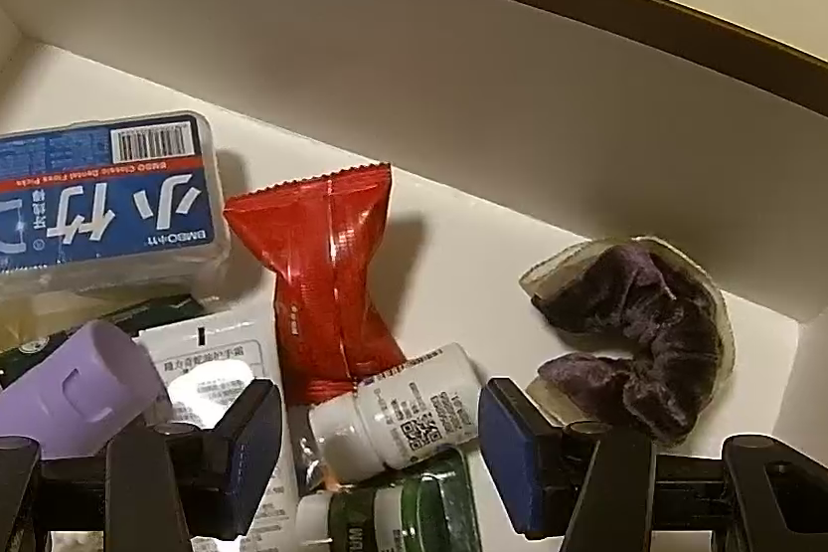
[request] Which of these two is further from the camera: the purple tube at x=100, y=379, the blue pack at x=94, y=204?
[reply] blue pack
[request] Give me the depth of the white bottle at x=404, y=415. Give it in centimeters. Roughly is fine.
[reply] 19
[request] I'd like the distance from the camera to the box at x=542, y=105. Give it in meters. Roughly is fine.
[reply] 0.17
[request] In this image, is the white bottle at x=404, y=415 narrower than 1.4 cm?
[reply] no
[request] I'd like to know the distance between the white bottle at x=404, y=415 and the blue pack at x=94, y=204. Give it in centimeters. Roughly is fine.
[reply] 11
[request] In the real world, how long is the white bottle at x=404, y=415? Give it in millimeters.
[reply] 46
